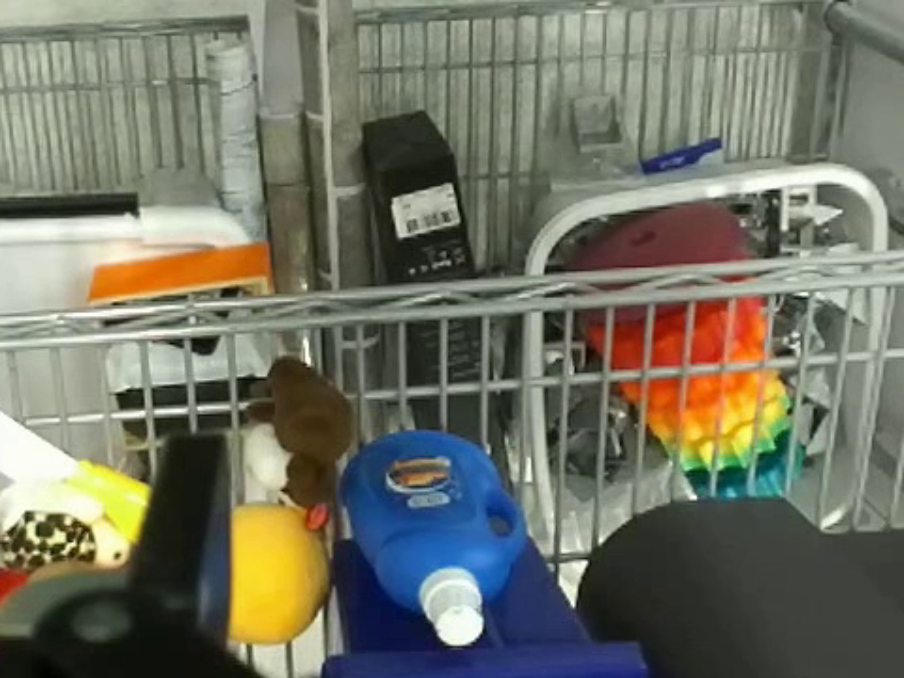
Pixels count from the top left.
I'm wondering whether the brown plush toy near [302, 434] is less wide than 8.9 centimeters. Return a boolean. true
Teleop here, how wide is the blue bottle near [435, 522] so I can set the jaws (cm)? about 7.0 centimeters
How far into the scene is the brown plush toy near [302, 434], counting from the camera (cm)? about 62.2 centimeters
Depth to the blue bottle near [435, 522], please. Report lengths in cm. about 59.6 centimeters
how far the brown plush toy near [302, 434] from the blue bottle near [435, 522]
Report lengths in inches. about 2.9 inches
